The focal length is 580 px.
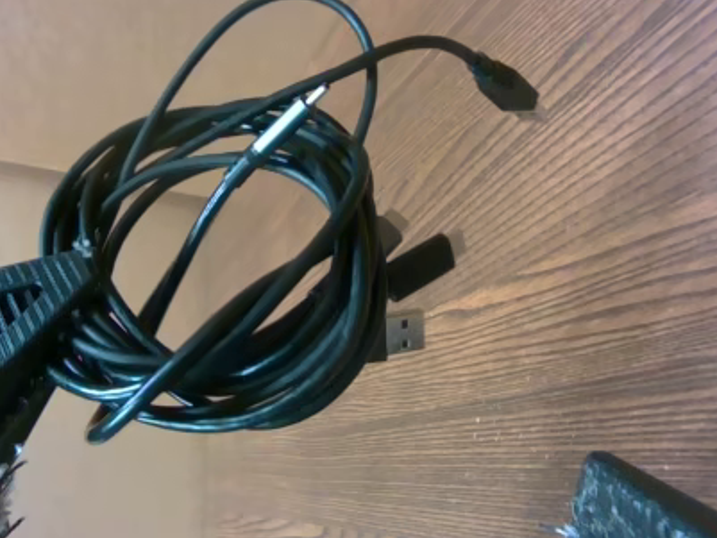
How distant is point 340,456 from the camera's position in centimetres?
54.9

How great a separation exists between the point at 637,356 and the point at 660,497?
9.48 inches

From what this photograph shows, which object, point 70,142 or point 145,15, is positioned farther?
point 70,142

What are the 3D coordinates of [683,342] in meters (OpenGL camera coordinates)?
(0.147, -0.033, -0.281)

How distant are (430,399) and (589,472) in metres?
0.35

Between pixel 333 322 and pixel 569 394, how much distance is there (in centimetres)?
22.8

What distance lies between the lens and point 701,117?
11.20 inches

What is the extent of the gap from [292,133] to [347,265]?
4.8cm

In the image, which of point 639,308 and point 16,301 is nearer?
point 16,301

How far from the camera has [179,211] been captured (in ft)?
3.51

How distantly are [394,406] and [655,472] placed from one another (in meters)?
0.22

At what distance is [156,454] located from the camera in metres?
0.92

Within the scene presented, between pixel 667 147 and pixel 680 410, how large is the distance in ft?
0.41

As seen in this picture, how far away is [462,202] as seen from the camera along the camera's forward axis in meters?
0.43

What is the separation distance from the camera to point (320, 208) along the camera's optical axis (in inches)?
25.36

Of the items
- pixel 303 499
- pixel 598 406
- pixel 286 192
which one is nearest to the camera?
pixel 598 406

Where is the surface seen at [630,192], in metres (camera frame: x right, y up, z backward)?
(0.138, 0.040, -0.313)

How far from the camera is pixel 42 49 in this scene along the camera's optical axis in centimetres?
66.0

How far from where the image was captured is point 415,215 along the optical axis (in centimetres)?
48.2

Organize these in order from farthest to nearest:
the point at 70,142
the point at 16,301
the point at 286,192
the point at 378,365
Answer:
the point at 70,142
the point at 286,192
the point at 378,365
the point at 16,301

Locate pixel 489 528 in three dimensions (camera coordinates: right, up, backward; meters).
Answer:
(0.081, -0.162, -0.374)

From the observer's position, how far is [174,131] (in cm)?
18.9

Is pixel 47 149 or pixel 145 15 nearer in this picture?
pixel 145 15
